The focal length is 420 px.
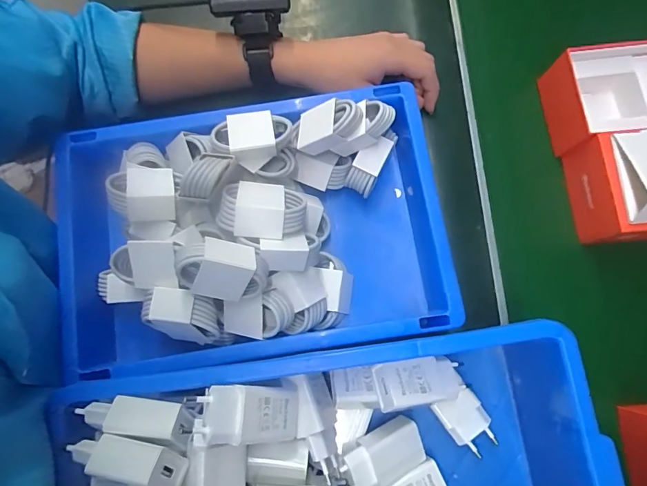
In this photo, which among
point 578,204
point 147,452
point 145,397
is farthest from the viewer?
point 578,204

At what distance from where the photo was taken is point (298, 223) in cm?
31.9

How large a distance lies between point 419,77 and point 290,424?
317mm

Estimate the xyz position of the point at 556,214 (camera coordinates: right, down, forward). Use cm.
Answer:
(23.4, -2.9, 42.0)

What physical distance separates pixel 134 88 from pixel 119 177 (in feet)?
0.326

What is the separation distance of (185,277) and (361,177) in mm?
171

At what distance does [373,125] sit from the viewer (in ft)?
1.103

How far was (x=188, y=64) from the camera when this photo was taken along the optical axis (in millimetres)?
395

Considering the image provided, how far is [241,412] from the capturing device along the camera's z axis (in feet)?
0.899

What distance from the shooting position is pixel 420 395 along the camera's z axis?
0.310m

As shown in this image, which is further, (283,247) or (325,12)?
(325,12)

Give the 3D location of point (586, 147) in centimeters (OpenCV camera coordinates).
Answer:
(24.1, -8.7, 38.2)

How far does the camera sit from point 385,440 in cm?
33.3

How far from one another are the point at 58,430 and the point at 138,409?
0.182 feet

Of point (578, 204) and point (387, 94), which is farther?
point (578, 204)

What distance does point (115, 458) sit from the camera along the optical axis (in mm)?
254

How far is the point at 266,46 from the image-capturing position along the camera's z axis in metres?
0.381

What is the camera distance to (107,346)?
343 mm

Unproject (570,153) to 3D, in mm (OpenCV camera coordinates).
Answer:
(237, -86, 400)

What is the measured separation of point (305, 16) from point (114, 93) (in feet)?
0.698

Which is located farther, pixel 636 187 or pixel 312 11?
pixel 312 11

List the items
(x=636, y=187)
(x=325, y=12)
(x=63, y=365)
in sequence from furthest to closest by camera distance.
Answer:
(x=325, y=12), (x=636, y=187), (x=63, y=365)

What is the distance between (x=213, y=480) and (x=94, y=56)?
361 millimetres
